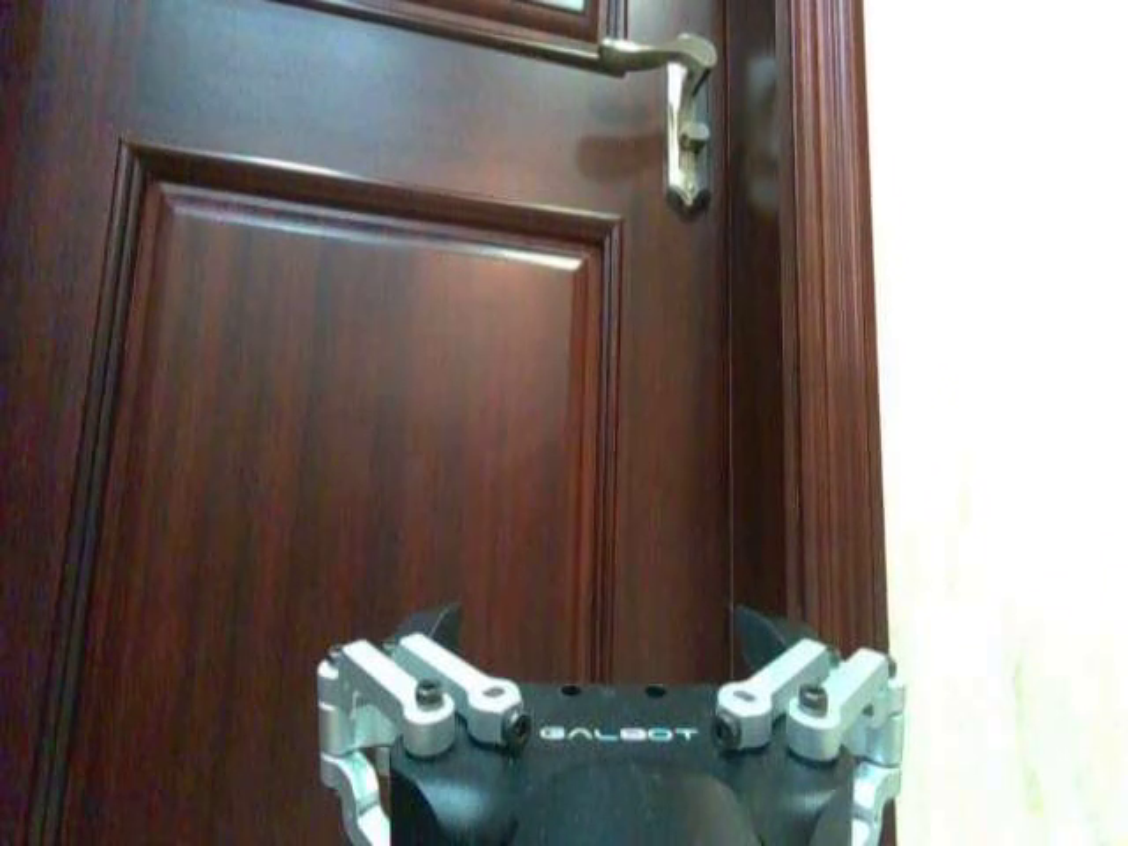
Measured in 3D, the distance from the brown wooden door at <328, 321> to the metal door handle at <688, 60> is 38.5 cm.
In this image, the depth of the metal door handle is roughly 55.9 cm.
